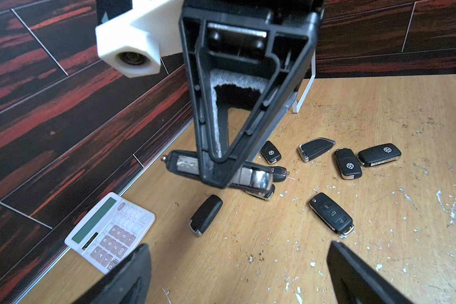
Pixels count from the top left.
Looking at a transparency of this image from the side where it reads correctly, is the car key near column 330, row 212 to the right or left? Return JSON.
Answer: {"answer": "right"}
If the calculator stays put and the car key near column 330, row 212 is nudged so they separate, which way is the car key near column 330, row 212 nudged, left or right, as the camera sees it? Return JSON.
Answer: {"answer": "right"}
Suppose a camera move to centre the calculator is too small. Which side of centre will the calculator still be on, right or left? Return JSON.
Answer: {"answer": "left"}
